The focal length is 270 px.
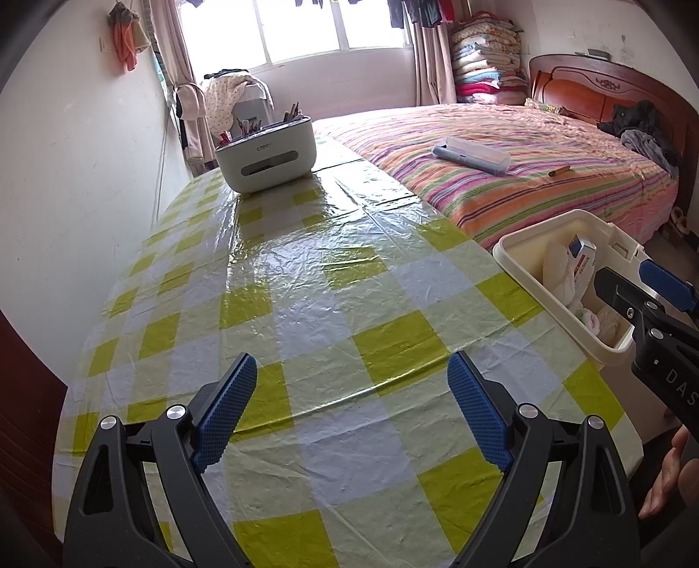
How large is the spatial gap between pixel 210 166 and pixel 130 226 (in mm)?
1282

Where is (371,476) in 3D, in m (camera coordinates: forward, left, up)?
(0.121, -0.011, -0.105)

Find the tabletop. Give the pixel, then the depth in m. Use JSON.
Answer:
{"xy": [306, 284], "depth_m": 0.255}

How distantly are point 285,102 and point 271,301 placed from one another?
8.674ft

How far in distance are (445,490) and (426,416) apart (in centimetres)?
4.8

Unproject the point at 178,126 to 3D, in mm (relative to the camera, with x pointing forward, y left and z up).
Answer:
(1178, 1063, 985)

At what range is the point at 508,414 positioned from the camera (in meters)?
0.07

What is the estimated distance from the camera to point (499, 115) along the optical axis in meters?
0.98

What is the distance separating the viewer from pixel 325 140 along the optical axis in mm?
789

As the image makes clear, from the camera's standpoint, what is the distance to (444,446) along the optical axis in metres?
0.13

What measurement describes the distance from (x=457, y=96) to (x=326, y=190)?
2741 millimetres

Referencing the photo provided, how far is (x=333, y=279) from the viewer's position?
0.25 m

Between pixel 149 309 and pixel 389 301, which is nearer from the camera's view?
pixel 389 301

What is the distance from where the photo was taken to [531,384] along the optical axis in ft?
0.45

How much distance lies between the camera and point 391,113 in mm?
1069

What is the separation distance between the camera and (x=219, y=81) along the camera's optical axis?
139.9 centimetres

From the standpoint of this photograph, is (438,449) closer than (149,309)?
Yes
